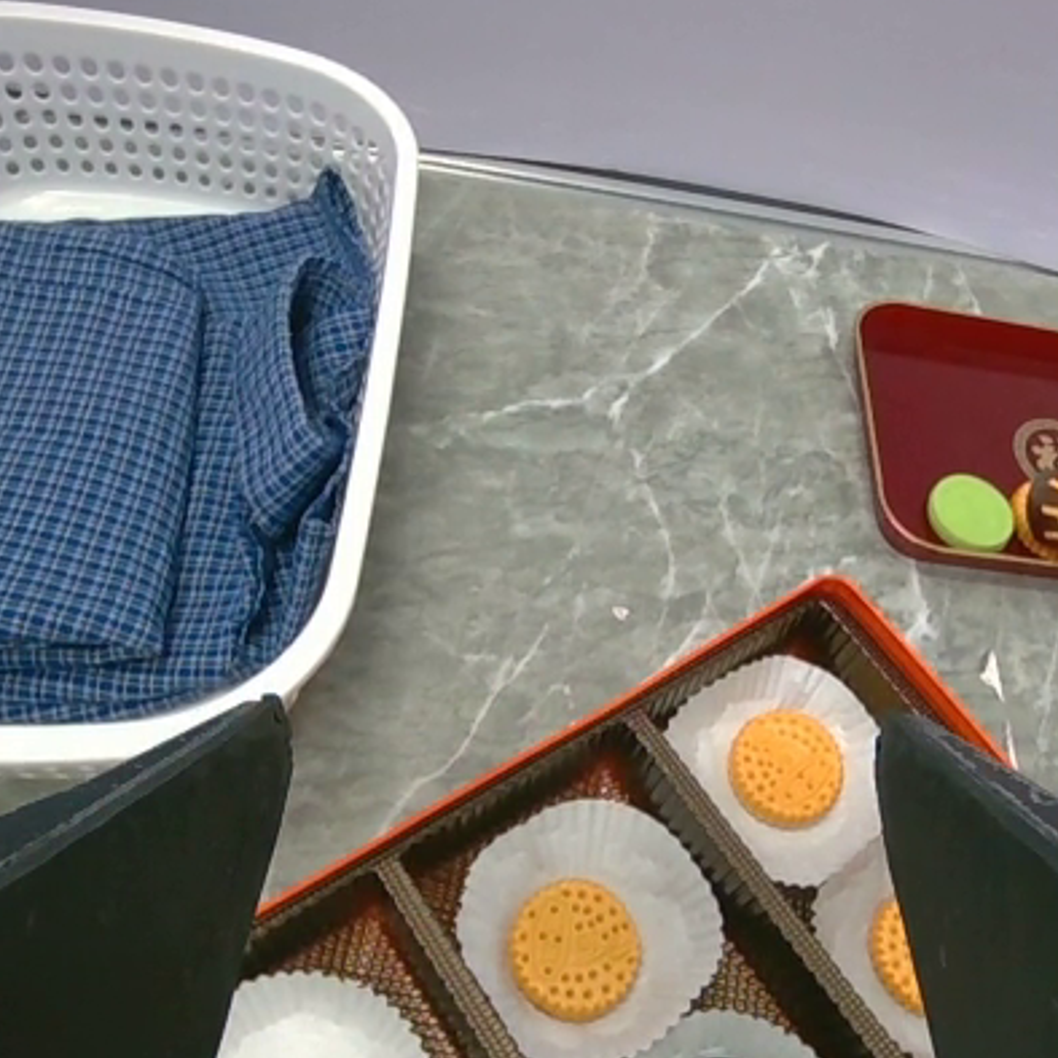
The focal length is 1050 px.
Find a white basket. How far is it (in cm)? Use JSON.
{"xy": [30, 111], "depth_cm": 48.9}
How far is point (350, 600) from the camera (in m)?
0.349
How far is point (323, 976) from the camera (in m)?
0.349
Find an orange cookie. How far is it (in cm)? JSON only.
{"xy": [575, 949], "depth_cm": 37.5}
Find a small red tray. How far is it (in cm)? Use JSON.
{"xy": [997, 401], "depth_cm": 58.0}
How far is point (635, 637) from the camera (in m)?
0.462
